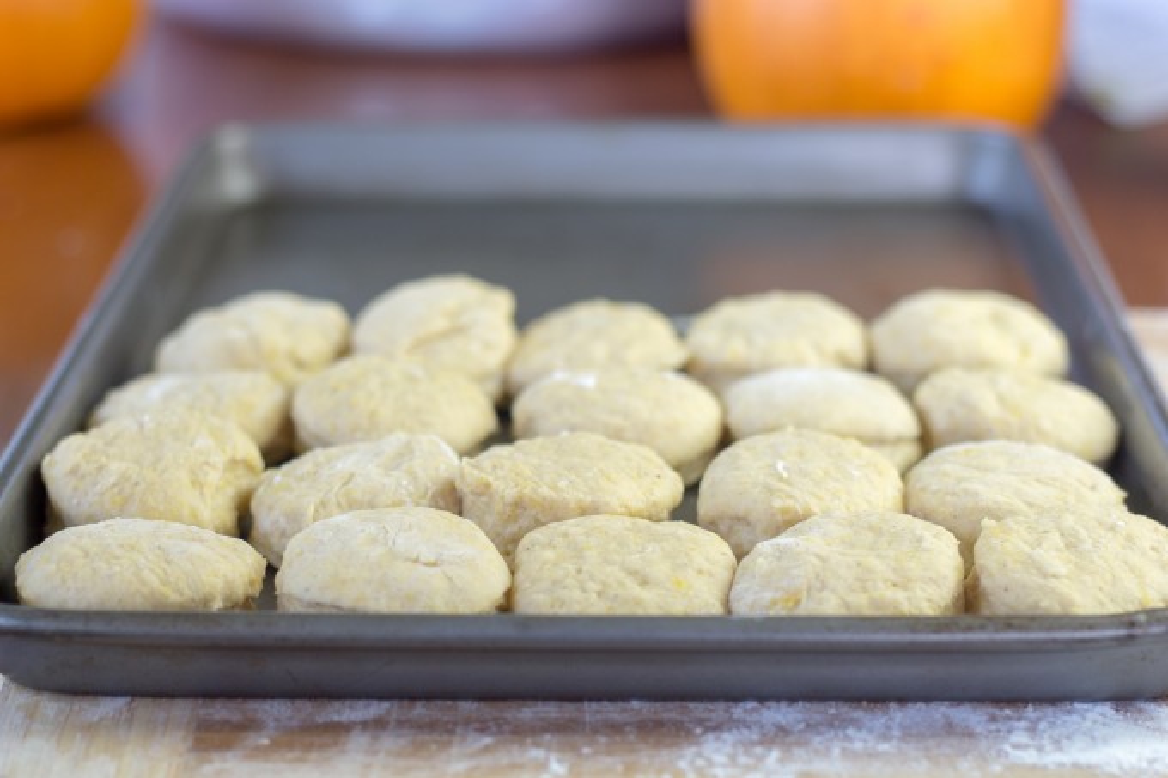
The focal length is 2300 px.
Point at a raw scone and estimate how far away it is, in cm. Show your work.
Pixel: (139, 569)
Edge pixels: (16, 569), (265, 569)
Size in the image = 265 - 16 = 249 px
True size ≈ 6.7 cm
Depth = focal length · true size / size in the image = 2300 · 6.7 / 249 = 61.9 cm
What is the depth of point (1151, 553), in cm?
62.7
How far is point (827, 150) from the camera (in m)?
0.91
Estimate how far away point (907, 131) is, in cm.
90.3
